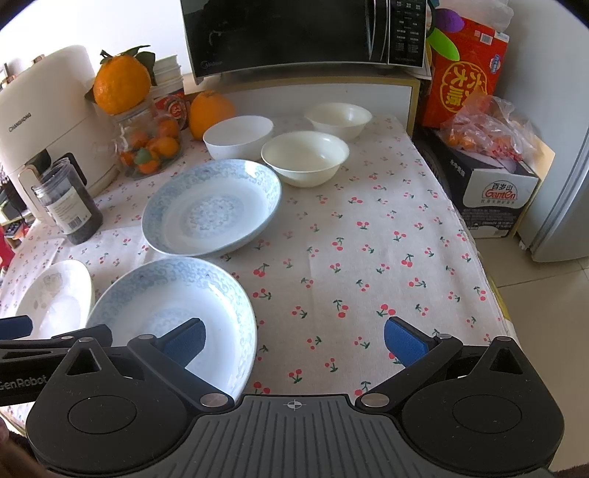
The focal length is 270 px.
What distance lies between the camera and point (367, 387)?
0.19 meters

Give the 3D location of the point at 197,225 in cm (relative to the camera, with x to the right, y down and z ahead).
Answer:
(-11.9, -3.5, 31.7)

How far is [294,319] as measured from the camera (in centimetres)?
23.7

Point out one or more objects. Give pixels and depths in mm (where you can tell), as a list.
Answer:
- white flower-print plate [55,294]
- microwave [305,33]: 372 mm
- blue-patterned plate [172,313]: 238 mm
- cherry-print tablecloth [368,257]: 277 mm

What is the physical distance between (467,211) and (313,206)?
500 mm

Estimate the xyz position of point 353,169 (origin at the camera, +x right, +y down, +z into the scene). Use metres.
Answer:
(0.085, -0.124, 0.382)

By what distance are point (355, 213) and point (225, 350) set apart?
0.21 metres

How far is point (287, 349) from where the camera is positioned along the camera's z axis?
219 mm

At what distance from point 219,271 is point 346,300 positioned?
0.387ft

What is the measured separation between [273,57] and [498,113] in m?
0.53

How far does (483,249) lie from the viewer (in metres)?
0.65

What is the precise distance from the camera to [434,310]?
9.08 inches

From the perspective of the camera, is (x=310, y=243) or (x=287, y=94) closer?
(x=310, y=243)

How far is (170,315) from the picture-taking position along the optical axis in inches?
9.32

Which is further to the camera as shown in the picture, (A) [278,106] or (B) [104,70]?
(A) [278,106]

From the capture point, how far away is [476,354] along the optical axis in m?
0.07

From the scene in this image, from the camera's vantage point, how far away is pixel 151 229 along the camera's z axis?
29.8cm
